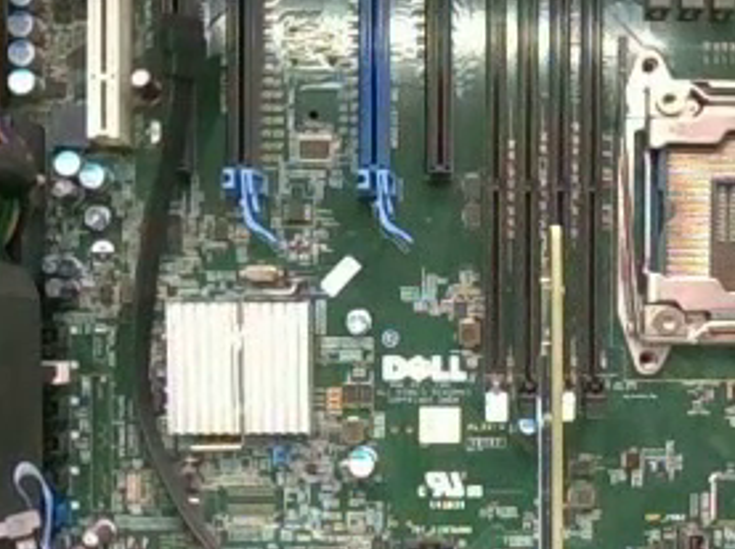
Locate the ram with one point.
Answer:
(555, 449)

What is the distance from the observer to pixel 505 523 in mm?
330

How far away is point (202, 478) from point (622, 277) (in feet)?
0.488

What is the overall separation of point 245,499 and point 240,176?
10.2cm

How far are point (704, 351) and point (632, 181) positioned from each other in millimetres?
59

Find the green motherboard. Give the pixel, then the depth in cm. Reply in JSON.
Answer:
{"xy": [441, 423], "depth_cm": 33.3}

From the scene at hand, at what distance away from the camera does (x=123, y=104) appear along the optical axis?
33.9 centimetres

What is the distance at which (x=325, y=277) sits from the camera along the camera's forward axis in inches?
13.36

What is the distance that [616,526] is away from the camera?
0.327m

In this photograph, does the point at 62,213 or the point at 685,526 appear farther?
the point at 62,213

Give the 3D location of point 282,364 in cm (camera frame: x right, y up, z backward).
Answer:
(-2.6, -2.9, -33.3)

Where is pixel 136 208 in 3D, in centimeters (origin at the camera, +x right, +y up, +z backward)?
(-7.2, 2.0, -34.6)

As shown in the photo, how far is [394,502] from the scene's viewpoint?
33.3 centimetres

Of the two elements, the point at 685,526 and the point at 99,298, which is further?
the point at 99,298

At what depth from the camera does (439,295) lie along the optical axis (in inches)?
13.23

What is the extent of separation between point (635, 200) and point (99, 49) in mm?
172

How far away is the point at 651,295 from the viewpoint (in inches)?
12.84

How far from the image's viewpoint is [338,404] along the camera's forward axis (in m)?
0.336
